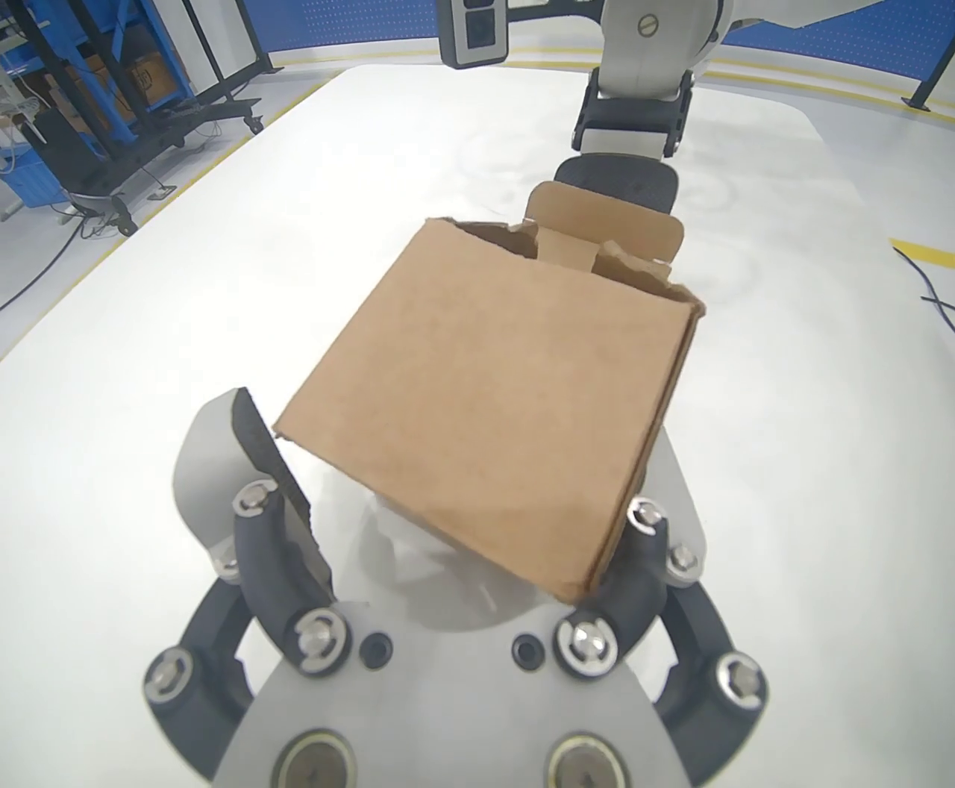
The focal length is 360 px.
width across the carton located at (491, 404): 8.7 centimetres
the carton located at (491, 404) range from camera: 9.0 centimetres
